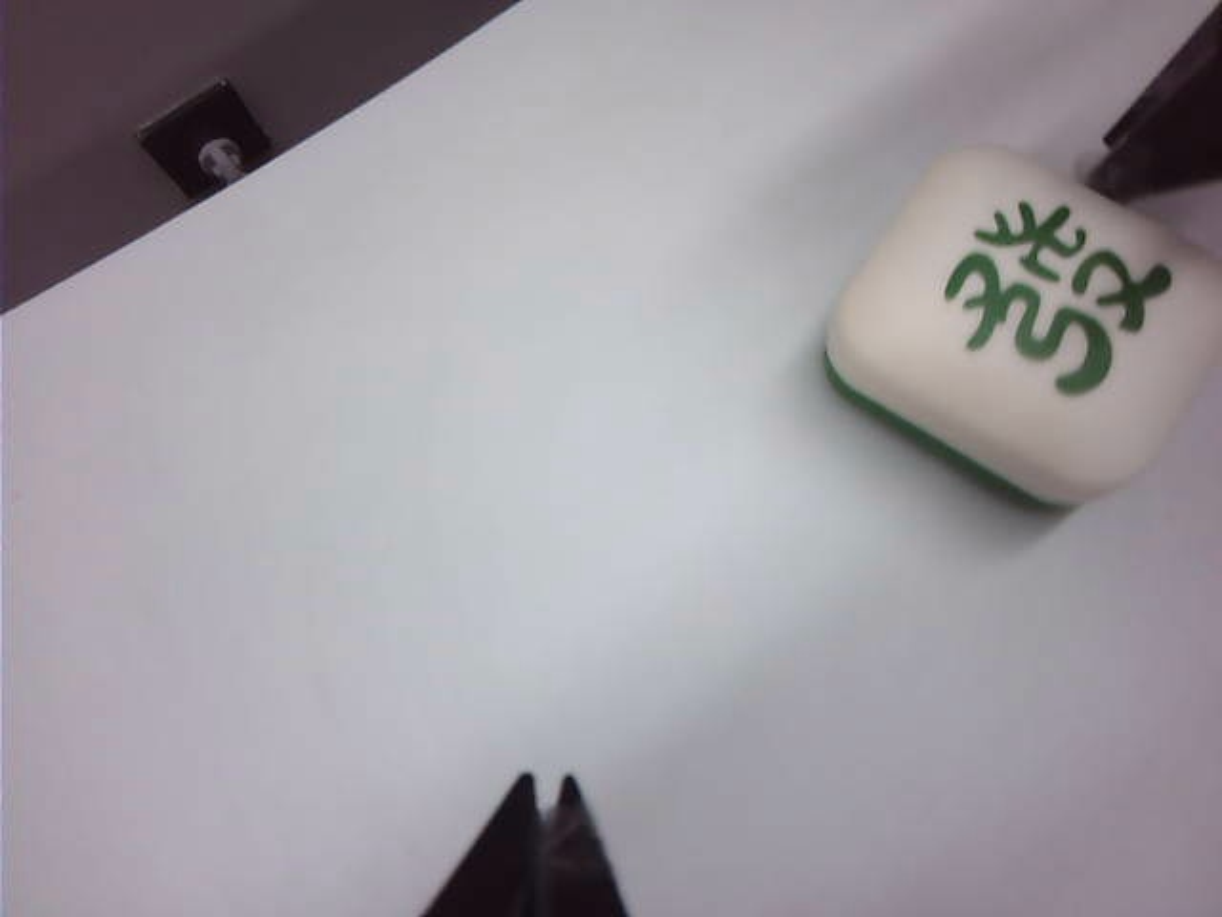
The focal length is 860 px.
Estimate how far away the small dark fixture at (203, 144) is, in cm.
70.6
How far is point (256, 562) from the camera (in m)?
0.301
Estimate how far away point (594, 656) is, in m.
0.284
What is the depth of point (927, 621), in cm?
28.0
